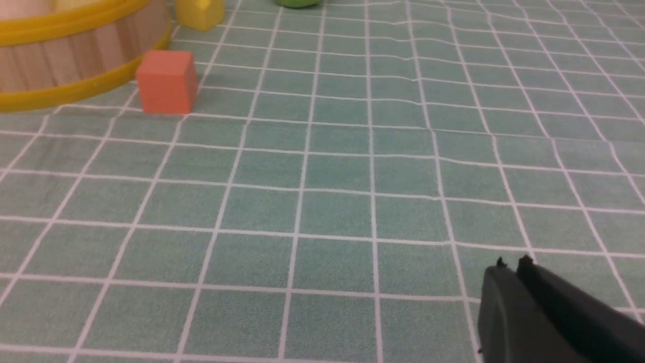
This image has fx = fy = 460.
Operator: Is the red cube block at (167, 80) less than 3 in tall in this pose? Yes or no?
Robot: yes
